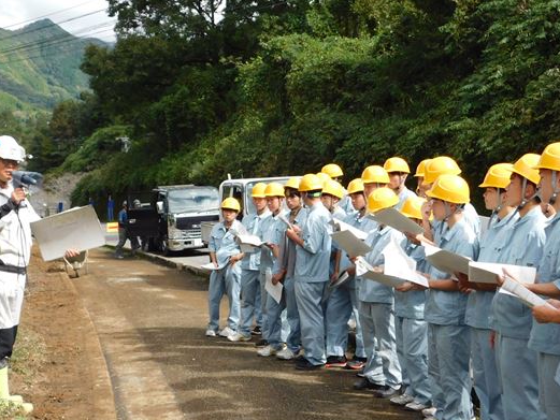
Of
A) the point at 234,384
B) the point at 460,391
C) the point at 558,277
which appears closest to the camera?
the point at 558,277

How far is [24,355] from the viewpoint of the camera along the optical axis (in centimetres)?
934

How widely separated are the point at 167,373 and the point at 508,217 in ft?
15.7

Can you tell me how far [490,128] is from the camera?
1352 centimetres

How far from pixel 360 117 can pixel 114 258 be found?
11.7 meters

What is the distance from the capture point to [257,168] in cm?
2616

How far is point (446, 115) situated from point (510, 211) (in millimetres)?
9954

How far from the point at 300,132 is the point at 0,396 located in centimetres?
1699

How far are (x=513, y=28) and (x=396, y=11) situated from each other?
26.1 feet

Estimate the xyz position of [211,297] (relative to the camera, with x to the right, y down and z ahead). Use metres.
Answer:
(-1.01, 1.28, 11.76)

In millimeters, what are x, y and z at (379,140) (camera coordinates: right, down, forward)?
(2141, -1494, 17334)

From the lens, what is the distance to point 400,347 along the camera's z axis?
314 inches

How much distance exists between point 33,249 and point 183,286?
14855 mm

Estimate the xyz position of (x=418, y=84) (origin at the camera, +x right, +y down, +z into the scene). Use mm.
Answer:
(3145, -2850, 18406)

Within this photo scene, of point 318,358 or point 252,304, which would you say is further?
point 252,304

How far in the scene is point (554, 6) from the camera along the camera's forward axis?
13998mm

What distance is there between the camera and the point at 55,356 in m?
10.2

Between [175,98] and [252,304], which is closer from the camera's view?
[252,304]

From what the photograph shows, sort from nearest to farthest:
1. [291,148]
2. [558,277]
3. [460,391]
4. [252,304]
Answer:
1. [558,277]
2. [460,391]
3. [252,304]
4. [291,148]

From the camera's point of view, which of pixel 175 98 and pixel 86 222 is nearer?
pixel 86 222

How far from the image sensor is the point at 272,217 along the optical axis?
422 inches

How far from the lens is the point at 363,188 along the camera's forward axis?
29.2ft

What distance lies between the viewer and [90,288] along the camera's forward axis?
18.6m
